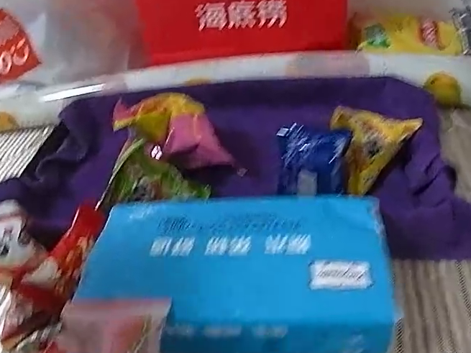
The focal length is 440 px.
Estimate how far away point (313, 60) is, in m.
0.415
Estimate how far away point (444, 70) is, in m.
0.403
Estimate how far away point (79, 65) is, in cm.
45.0
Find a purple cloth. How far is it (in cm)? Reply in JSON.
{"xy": [254, 124], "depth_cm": 41.4}
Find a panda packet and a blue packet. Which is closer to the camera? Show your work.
Panda packet: at (2, 239), depth ≈ 23.5 cm
Blue packet: at (311, 160), depth ≈ 29.6 cm
Comparison: 23.5 < 29.6
Answer: panda packet
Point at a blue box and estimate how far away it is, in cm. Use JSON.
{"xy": [254, 282], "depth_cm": 20.2}
